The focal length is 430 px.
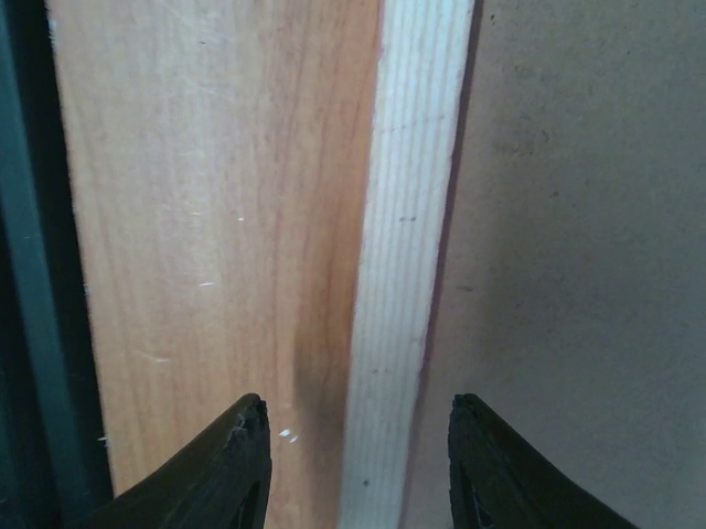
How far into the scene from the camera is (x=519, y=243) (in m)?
0.10

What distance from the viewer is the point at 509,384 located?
0.11 meters

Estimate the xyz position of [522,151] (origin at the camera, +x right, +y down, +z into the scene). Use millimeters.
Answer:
(37, -25, 95)

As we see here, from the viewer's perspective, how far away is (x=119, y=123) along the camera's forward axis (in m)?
0.10

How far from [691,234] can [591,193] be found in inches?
1.03

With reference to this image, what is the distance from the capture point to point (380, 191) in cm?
9.9

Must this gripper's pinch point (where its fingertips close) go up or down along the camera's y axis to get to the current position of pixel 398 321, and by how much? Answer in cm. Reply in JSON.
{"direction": "up", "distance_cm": 1.8}

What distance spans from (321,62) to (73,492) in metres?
0.14

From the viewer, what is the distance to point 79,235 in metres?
0.10

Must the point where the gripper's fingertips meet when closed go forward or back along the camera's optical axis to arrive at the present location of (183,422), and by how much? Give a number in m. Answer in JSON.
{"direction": "forward", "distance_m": 0.023}

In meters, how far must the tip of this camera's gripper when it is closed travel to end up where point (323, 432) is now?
0.03

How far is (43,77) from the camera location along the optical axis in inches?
3.65

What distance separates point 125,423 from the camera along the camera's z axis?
119mm

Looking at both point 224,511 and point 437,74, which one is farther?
point 437,74

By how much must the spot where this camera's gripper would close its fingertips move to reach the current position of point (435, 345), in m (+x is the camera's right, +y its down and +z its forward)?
(0.019, -0.011, 0.014)

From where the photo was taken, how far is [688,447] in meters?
0.12

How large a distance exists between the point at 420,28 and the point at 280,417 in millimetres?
100

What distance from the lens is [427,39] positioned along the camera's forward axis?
0.290 ft

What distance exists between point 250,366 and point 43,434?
0.06 metres

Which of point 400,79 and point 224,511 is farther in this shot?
point 400,79

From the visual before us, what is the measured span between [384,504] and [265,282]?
0.07 meters

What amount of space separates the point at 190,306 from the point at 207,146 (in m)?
0.04

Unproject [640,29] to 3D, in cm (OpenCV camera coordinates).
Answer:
(5.8, -4.7, 8.6)

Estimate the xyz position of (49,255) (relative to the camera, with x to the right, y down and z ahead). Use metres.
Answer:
(-0.074, -0.002, 0.104)
